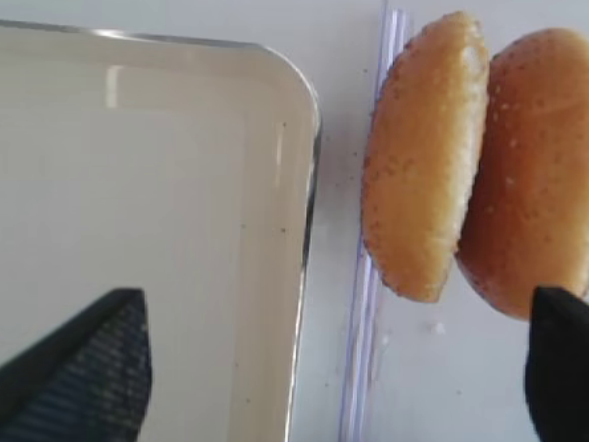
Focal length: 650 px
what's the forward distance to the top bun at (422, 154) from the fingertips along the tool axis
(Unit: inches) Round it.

2 inches

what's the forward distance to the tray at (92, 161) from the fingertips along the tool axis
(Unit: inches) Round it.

6 inches

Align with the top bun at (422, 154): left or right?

right

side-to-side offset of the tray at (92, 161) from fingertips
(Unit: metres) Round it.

0.10 metres to the left

